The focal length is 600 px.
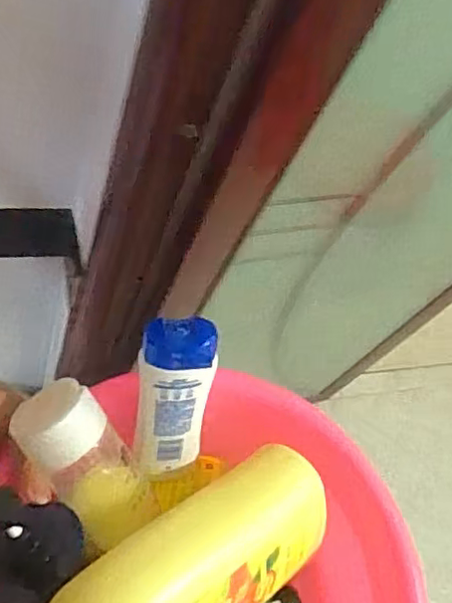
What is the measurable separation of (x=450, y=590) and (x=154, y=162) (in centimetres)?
145.1

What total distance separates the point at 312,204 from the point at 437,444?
53.65 inches

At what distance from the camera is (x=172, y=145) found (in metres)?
0.69

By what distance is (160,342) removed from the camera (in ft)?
1.46

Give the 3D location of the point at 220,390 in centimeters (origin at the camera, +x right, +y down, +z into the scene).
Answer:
(-0.5, 7.3, 52.6)

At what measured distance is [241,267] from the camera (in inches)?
29.30

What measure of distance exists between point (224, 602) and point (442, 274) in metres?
0.85

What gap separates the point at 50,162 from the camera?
726 mm

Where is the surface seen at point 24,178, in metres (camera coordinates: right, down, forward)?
(-0.254, -0.160, 0.743)

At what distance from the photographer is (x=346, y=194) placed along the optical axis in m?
0.66

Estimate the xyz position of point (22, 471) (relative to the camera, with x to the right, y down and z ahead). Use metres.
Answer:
(-0.139, 0.112, 0.425)

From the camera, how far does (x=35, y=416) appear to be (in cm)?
42.4

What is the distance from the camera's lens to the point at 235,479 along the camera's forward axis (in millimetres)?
466

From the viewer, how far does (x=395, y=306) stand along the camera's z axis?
1.20 m

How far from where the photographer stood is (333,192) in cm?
64.9

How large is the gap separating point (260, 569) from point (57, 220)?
548mm
